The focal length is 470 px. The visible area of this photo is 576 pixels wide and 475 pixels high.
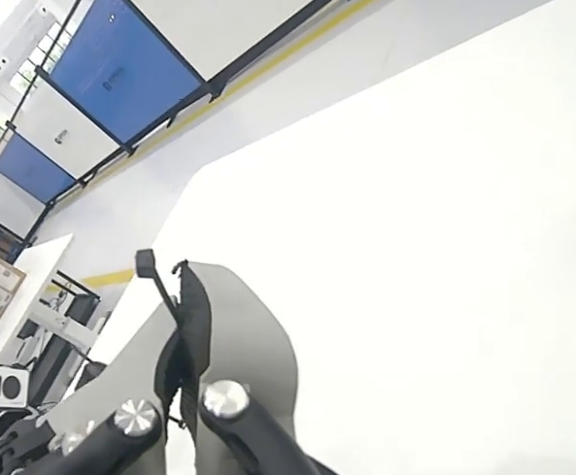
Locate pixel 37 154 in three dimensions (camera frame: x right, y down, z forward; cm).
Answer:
(-257.1, -87.3, 425.2)

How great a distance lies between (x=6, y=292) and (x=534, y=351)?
1.75 meters

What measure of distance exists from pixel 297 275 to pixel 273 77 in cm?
241.6

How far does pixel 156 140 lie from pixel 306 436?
11.801 ft

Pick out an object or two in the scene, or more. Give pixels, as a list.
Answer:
- zip tie (157, 285)

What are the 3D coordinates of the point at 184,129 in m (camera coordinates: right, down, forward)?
(-0.760, -0.768, 3.243)

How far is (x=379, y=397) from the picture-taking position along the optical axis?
11.12 inches

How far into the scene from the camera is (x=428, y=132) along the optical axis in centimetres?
42.4

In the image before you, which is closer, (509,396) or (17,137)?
(509,396)

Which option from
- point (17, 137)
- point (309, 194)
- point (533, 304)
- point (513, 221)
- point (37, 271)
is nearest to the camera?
point (533, 304)

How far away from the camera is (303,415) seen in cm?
30.5

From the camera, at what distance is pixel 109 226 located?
3.17 metres

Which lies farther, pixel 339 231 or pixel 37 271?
pixel 37 271

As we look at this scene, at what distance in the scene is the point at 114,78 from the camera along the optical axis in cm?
346.3

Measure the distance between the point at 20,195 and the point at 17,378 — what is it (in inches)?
197.43

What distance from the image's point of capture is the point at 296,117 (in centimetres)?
218.8

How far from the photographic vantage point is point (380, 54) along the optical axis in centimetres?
199.4

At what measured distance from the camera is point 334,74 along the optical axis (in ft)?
7.14
